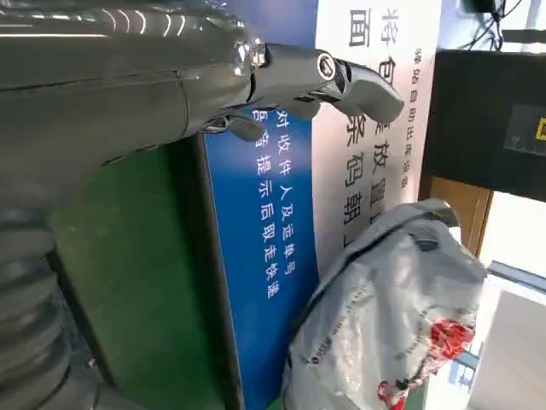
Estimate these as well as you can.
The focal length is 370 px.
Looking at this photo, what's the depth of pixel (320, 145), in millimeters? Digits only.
248
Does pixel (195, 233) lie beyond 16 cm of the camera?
yes
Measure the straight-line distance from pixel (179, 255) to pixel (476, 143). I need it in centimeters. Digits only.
29.1
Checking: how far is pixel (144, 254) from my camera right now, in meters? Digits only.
0.211
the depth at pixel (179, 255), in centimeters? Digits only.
22.8
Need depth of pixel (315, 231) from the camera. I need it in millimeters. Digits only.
271
